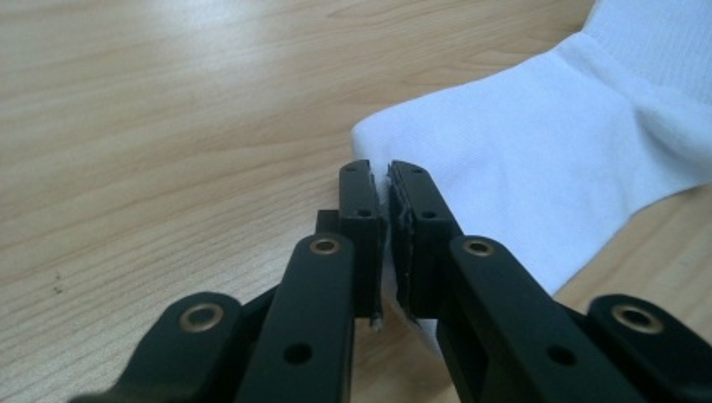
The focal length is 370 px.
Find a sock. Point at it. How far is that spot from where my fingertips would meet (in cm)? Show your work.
Where the fingertips would meet: at (372, 185), depth ≈ 10.8 cm
Sock: at (554, 145), depth ≈ 14.9 cm
Ahead = object depth - fingertip depth = 14.9 - 10.8 = 4.1 cm
Right of the fingertips ≈ 7.7 cm
Down from the fingertips ≈ -1.9 cm
Total distance = √(ahead² + right² + down²) = √(4.1² + 7.7² + (-1.9)²) = 8.9 cm
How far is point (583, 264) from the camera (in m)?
0.131
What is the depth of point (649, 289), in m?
0.137
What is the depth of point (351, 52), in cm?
17.5
